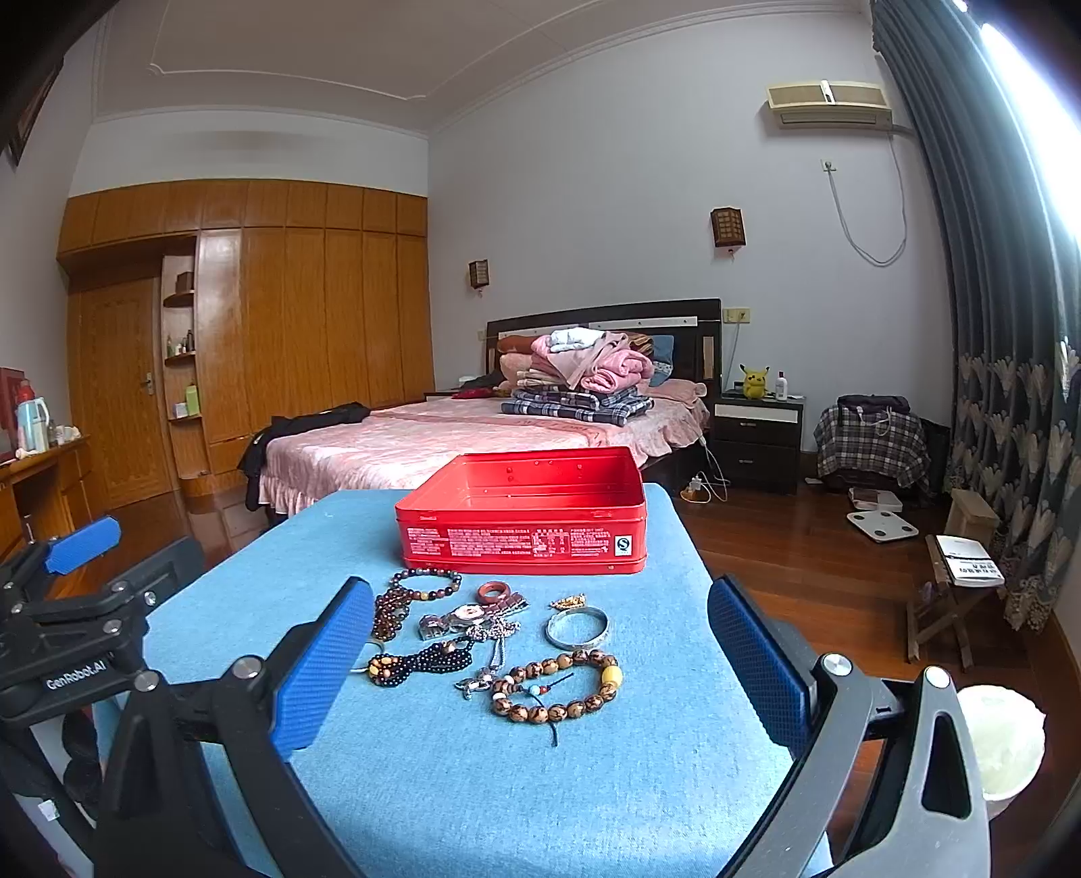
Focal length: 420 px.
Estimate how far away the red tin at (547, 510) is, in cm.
39.7
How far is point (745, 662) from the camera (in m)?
0.079
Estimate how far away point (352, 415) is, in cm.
199.0
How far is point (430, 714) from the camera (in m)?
0.215
